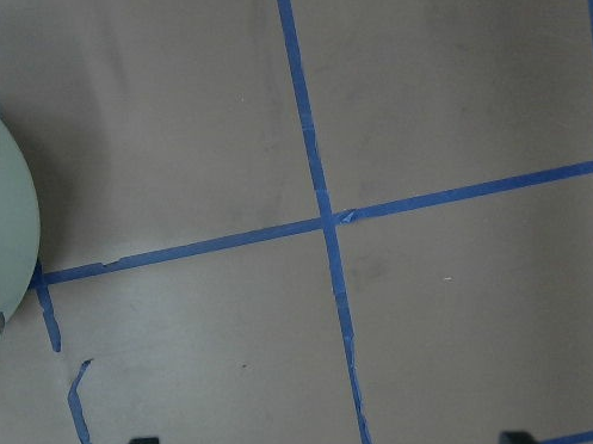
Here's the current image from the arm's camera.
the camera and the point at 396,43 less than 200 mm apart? Nope
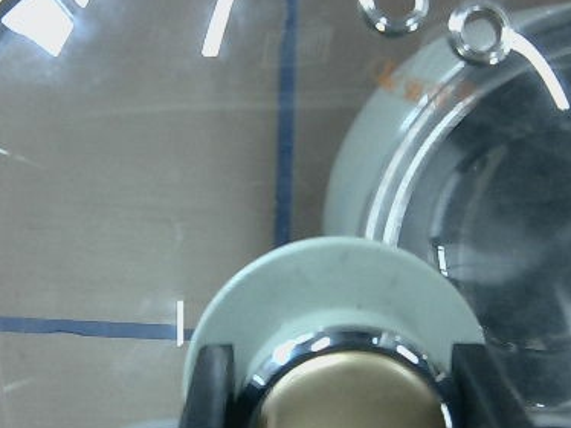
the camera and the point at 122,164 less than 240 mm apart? Nope
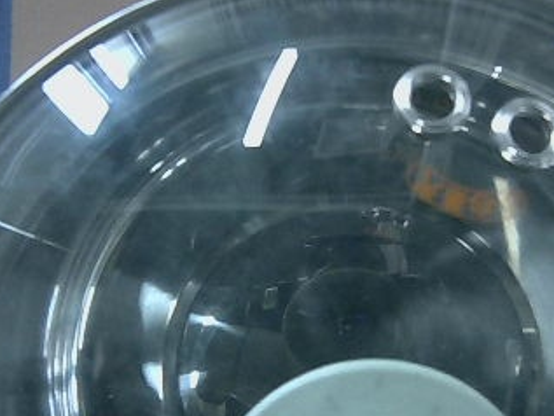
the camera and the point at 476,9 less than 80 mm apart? Nope
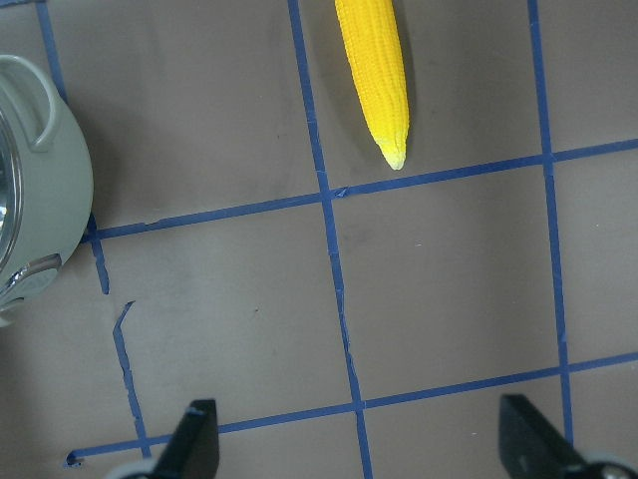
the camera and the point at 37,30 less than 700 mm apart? Yep
